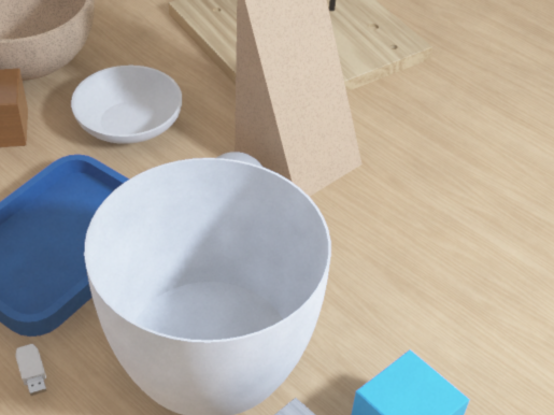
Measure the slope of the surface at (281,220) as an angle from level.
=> approx. 85 degrees
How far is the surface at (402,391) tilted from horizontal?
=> approx. 0 degrees
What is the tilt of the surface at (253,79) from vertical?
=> approx. 0 degrees
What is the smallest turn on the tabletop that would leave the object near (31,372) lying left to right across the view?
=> approx. 67 degrees
